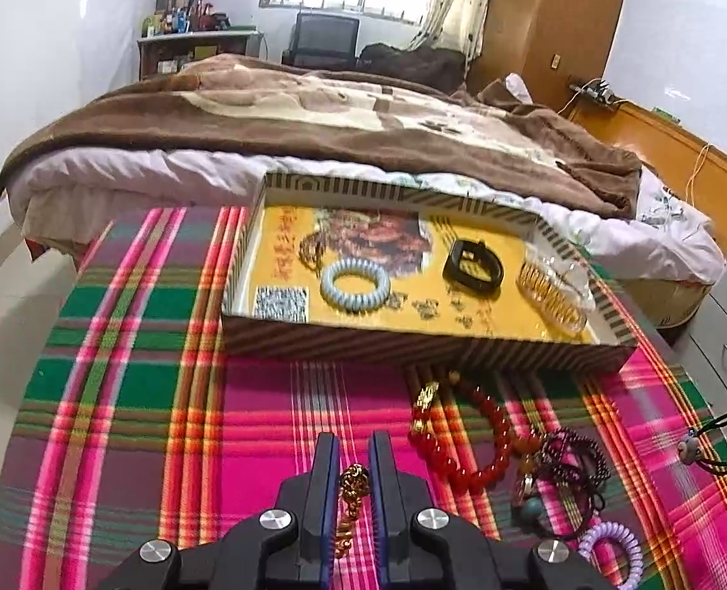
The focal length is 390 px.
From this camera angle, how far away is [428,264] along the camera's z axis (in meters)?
0.35

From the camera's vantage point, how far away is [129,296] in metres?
0.26

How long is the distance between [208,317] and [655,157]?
1923 millimetres

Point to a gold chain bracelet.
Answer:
(349,497)

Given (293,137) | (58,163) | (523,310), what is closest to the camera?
(523,310)

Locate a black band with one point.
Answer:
[472, 267]

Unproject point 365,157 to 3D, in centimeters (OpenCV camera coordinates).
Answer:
(0.4, -26.2, 71.0)

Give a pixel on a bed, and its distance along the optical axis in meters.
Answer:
(329, 114), 0.953 meters

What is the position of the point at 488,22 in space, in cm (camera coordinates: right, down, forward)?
(85.5, -192.1, 212.0)

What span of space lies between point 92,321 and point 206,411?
12.2 centimetres

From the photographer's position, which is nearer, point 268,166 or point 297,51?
point 268,166

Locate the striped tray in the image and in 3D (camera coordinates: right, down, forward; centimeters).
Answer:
(424, 346), at (3.8, 3.2, 23.9)

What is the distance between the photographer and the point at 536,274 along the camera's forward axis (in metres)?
0.33

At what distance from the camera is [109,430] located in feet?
0.56

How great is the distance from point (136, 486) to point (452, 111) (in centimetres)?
161.4

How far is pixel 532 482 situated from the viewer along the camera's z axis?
175mm

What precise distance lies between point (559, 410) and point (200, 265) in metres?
0.30

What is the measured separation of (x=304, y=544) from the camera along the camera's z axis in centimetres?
6.7

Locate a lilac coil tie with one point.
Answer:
[611, 551]

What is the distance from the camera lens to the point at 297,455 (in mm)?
189

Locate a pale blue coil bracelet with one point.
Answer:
[354,285]

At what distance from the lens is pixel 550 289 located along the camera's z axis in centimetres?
31.6

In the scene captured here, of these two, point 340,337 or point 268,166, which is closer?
point 340,337
